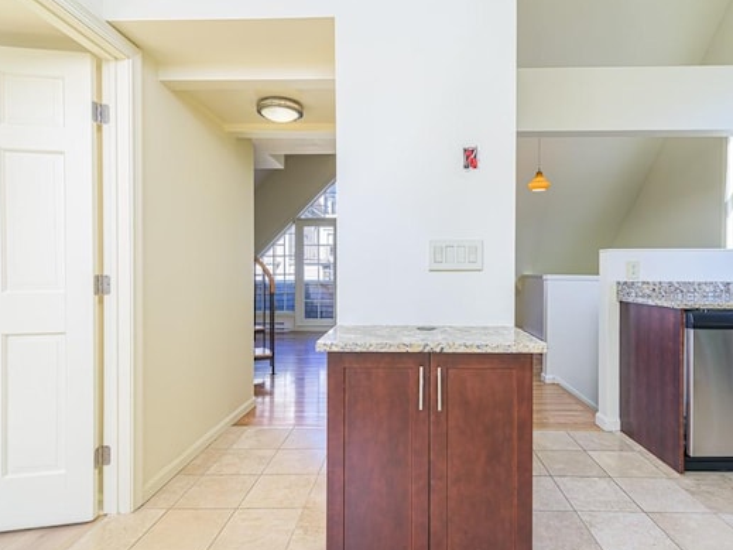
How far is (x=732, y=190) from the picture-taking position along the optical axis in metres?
3.97

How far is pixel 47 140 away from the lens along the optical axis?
191 cm

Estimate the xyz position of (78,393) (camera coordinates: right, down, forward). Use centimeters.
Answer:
(-128, 53, 194)

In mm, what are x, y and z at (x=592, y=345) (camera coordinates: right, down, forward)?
(2243, 698, 3865)

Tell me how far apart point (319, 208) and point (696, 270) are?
20.3 feet

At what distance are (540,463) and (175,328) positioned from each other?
225 centimetres

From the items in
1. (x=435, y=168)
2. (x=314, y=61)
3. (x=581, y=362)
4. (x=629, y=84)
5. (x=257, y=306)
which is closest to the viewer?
(x=435, y=168)

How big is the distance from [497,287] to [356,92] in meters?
1.02

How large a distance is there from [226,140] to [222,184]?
332 mm

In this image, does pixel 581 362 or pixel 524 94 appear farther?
pixel 581 362

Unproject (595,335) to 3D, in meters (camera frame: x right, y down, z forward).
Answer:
(2.27, 0.60, 3.86)

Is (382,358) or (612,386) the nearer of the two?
(382,358)

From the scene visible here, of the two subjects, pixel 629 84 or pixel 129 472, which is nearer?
pixel 129 472

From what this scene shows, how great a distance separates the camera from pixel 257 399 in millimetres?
3765

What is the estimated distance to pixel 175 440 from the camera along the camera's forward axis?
2.40 meters

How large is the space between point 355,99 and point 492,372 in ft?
4.06

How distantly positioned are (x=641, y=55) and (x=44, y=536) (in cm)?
601

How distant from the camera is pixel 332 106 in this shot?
2589mm

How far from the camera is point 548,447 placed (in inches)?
101

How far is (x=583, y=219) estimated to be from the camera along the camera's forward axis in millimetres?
5922

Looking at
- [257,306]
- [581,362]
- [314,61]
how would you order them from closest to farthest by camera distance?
[314,61], [581,362], [257,306]

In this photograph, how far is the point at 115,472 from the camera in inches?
78.9

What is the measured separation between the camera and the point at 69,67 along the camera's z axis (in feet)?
6.28
